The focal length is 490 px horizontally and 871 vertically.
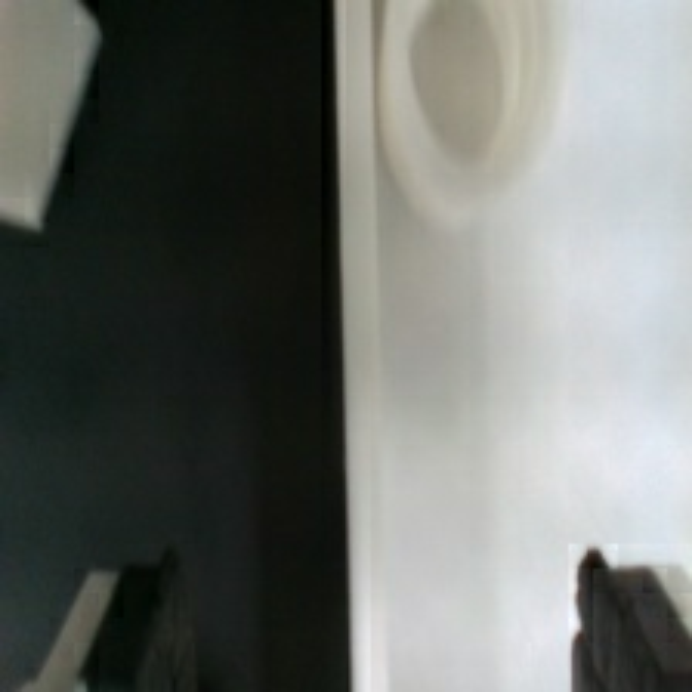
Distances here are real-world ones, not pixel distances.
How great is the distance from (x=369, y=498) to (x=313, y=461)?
1.5 cm

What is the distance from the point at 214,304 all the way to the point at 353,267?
0.034 m

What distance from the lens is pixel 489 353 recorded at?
0.391 ft

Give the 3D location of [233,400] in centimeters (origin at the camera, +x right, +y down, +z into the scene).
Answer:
(-2.9, 0.8, 11.9)

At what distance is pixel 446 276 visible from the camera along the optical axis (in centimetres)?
11.9

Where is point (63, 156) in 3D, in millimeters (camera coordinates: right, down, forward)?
(-68, -25, 116)

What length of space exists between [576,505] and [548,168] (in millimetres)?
47

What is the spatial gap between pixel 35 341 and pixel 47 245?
13 millimetres

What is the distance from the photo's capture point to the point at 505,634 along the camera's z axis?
0.121 meters

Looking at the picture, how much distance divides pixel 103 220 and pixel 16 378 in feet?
0.098

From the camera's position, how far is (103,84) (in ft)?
0.381

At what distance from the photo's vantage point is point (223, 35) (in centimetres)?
11.7

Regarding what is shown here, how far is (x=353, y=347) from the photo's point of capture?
0.389 feet

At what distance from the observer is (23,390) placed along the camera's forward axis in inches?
4.63

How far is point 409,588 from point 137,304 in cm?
7.6

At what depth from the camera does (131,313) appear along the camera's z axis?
118 millimetres

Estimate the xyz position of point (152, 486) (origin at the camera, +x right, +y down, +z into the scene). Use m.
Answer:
(-0.048, 0.020, 0.119)

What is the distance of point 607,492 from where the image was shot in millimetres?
121
